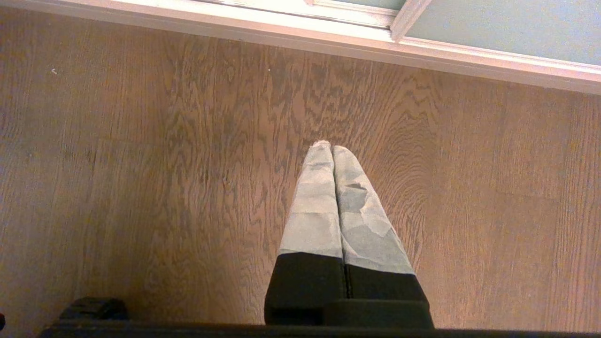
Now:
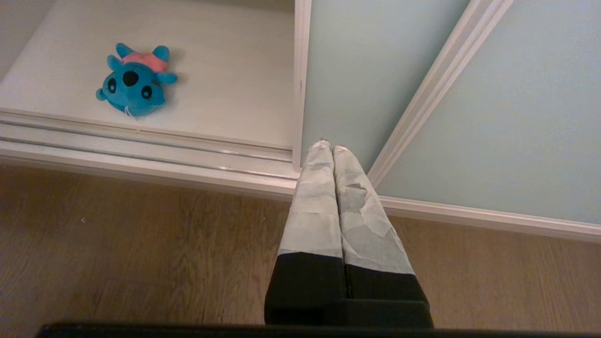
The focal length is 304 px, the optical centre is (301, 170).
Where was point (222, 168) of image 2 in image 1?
[213, 1]
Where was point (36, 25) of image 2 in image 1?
out of view
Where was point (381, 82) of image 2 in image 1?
out of view
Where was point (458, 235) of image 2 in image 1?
[499, 94]
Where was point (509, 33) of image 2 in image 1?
out of view
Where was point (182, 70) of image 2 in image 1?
out of view
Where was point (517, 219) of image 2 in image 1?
[584, 72]
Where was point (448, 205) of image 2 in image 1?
[500, 52]
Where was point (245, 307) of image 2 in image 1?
[251, 167]
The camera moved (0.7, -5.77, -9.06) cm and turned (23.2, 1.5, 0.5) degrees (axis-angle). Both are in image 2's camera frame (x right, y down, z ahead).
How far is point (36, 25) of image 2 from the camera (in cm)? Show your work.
Match in image 1: out of view, so can't triangulate
Depth by eye ≈ 76.4 cm
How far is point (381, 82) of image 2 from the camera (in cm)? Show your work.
Match in image 1: out of view, so can't triangulate
Depth by eye ≈ 38.2 cm
